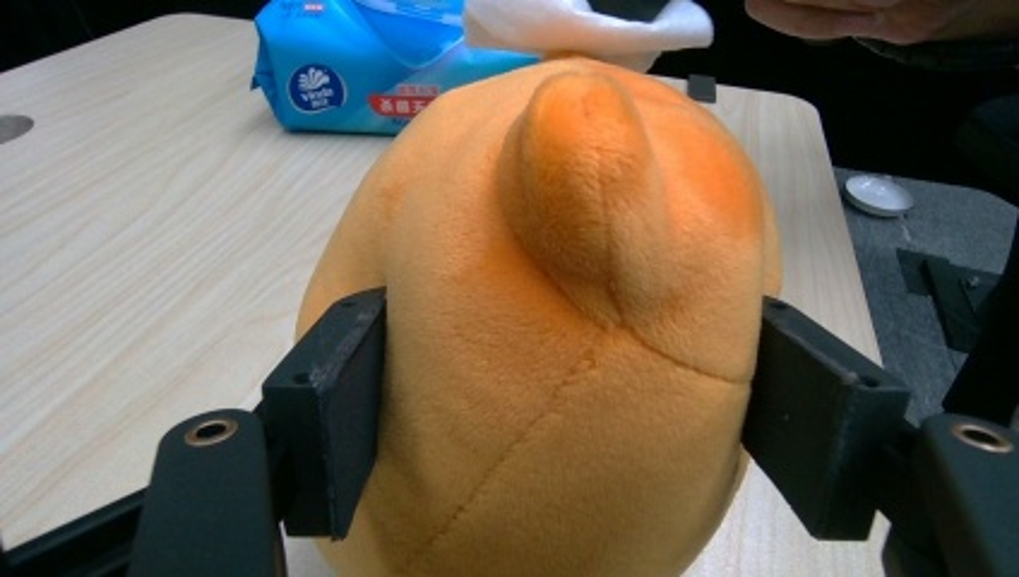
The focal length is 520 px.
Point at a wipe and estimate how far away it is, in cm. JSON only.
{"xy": [541, 27], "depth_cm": 12.6}
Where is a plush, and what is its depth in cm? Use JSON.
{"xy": [556, 222], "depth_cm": 6.6}
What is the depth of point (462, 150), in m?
0.081
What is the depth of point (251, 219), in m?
0.269
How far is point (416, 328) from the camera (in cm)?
7.6
